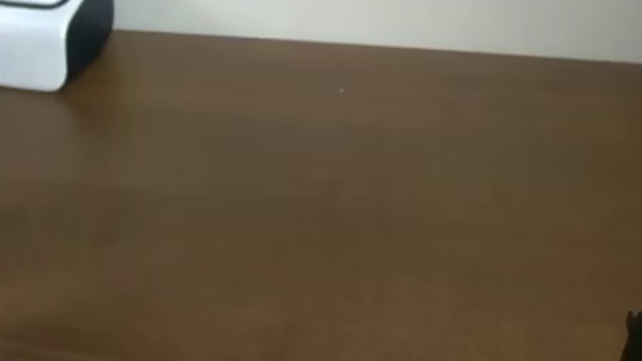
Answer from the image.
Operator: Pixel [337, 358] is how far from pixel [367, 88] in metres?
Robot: 0.282 metres
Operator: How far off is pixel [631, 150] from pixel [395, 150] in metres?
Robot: 0.175 metres
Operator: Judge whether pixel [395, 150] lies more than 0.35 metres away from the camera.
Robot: yes
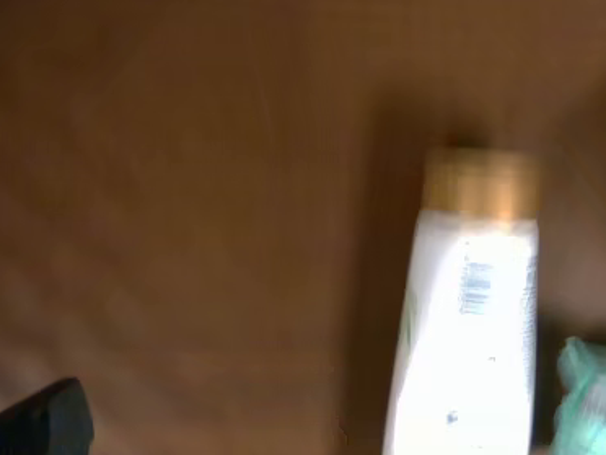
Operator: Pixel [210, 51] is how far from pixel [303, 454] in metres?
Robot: 0.193 metres
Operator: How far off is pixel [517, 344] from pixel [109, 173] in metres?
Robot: 0.195 metres
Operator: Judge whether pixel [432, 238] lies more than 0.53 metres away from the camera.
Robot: no
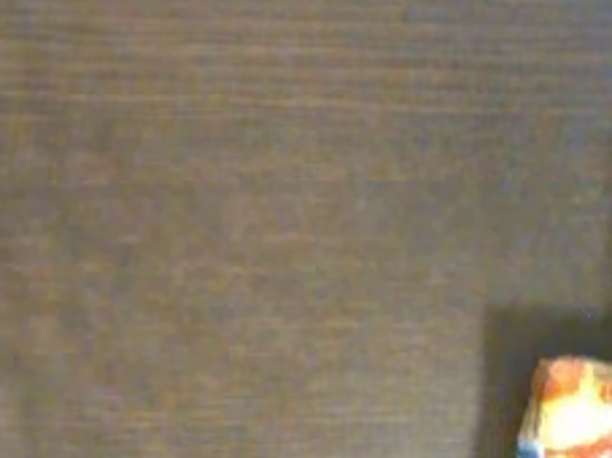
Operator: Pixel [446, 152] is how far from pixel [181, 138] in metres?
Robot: 0.095 metres
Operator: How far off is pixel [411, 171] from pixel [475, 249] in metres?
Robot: 0.035 metres
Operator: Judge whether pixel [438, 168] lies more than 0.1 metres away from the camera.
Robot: yes
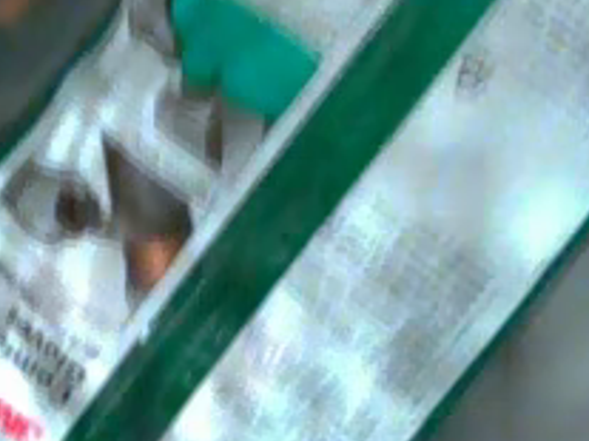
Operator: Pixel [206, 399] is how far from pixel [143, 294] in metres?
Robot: 0.031 metres
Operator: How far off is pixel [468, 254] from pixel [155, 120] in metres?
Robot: 0.086 metres
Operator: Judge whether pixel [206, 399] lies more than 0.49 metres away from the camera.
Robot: no
